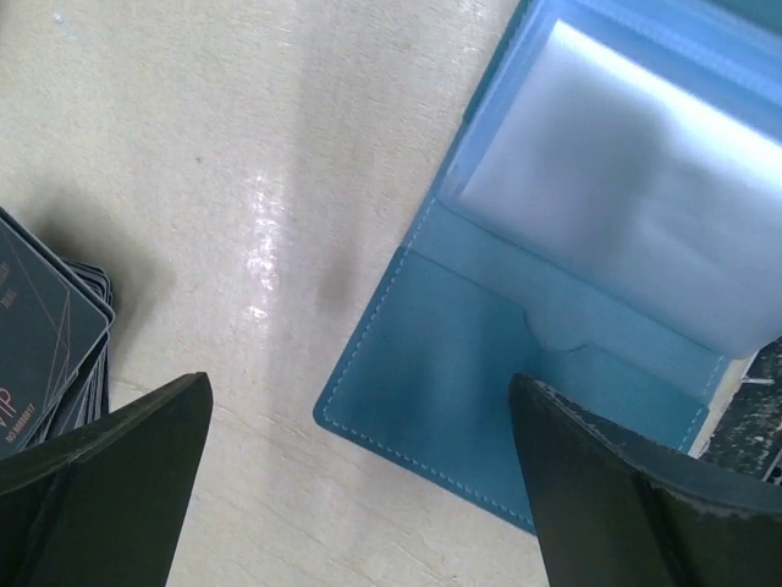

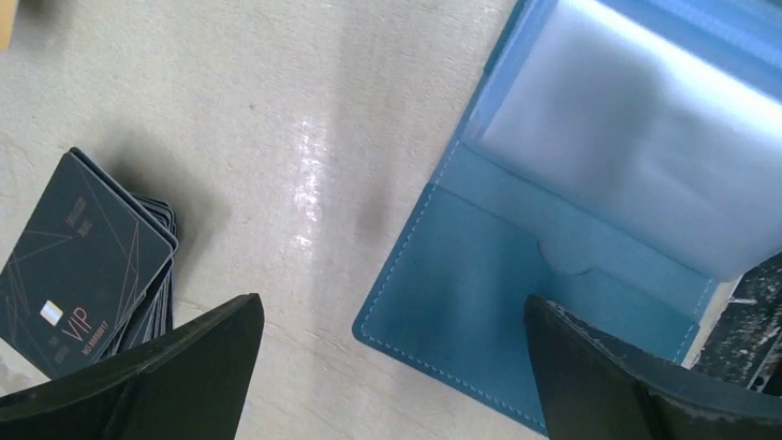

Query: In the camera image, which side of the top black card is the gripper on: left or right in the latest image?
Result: right
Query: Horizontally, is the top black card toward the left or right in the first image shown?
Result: left
